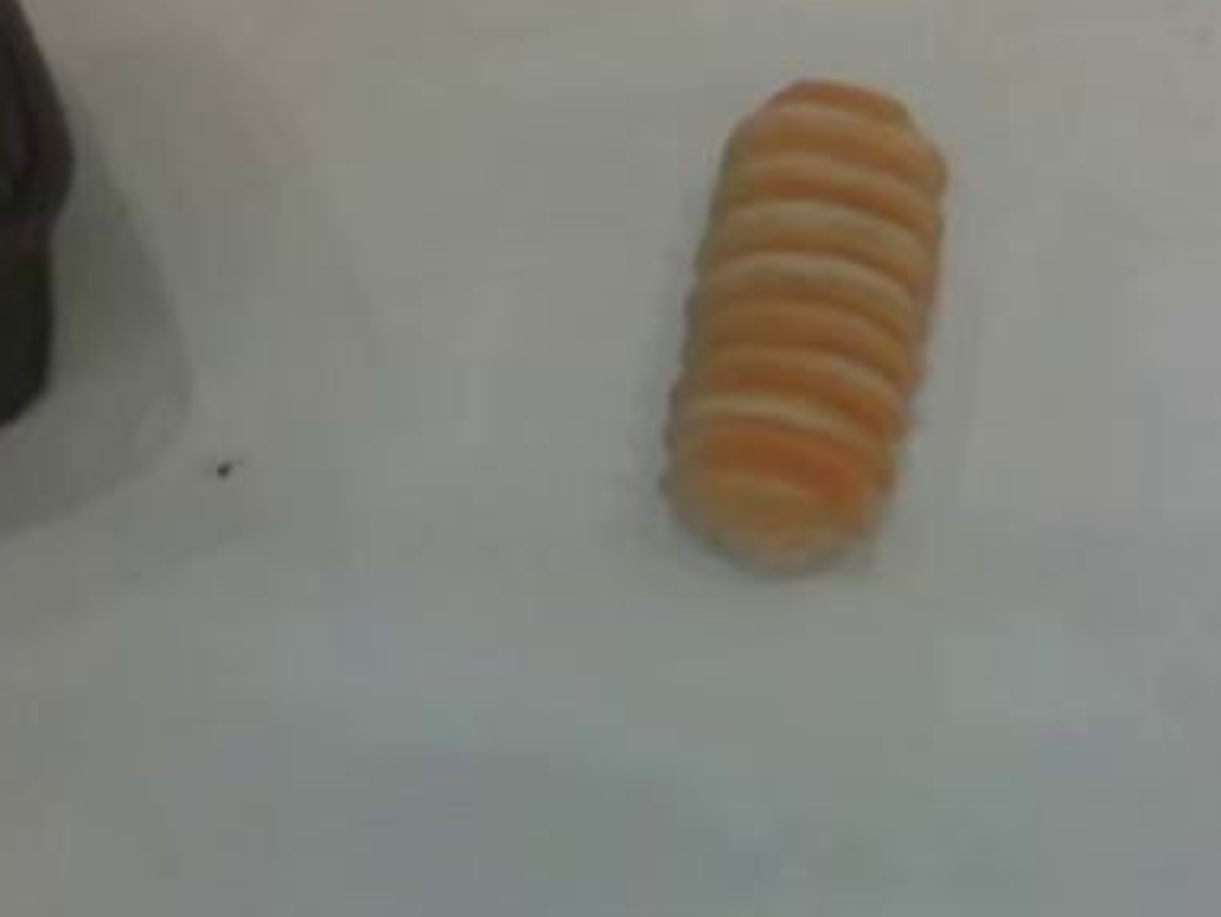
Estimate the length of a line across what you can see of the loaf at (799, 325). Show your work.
True span ~ 6.3 cm
Endpoints: (689, 306), (925, 347)
Span in pixels = sqrt((925 - 689)**2 + (347 - 306)**2) = 240 px
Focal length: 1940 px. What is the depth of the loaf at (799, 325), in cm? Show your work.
Distance = focal length * true span / span in pixels = 1940 * 6.3 / 240 = 50.9 cm
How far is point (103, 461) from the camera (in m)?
0.55
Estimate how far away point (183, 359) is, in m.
0.56
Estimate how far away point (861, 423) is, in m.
0.49
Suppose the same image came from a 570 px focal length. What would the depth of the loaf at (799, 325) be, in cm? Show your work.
Distance = focal length * true span / span in pixels = 570 * 6.3 / 240 = 15.0 cm
